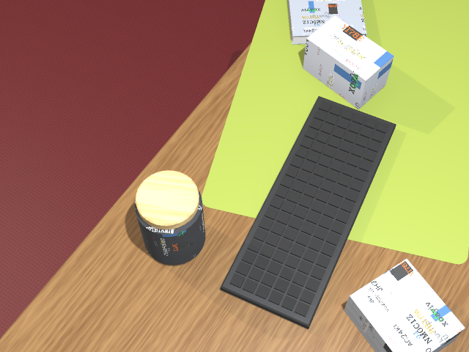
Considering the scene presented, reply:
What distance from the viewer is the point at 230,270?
94.7cm

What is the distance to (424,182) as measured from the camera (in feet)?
3.382

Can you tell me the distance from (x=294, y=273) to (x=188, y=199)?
186 millimetres

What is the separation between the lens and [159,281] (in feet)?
3.133

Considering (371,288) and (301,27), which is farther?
(301,27)

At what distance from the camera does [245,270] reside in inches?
37.13

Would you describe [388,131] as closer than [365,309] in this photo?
No

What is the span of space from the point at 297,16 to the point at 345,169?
30.9 cm

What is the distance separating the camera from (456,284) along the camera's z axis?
94.9 cm

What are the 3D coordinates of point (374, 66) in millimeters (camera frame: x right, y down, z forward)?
(213, -167, 1049)

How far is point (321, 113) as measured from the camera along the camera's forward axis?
1.077m

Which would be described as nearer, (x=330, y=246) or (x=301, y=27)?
(x=330, y=246)

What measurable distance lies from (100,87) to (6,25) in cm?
44.3

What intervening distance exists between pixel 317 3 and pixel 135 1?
1354 mm

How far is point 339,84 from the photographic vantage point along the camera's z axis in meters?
1.094

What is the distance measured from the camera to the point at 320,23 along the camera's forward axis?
1.166m

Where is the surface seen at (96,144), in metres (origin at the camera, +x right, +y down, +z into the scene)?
(-0.423, -0.098, 2.111)
